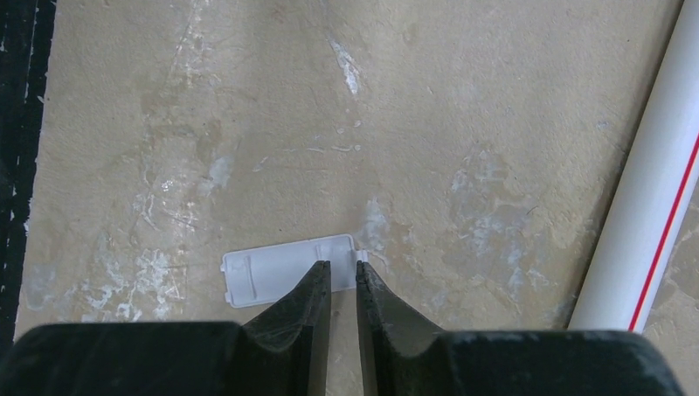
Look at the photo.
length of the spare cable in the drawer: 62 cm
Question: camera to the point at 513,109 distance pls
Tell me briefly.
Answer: Close to 16.8 centimetres.

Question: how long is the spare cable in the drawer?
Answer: 62 cm

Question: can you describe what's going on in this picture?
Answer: a dark gripper reaches in from the bottom of the view, over a worn, stained beige surface. a flat white plastic piece lies near its fingertips, and a white tube-like object with a red stripe runs along the right side.

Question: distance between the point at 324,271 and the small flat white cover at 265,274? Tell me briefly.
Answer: Approximately 4.5 centimetres.

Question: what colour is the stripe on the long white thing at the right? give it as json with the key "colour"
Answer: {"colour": "red"}

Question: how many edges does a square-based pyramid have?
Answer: eight edges

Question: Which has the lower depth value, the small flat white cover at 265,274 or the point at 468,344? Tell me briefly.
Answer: the point at 468,344

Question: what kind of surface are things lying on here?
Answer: they're on a worn beige surface with scuffs and pale stains.

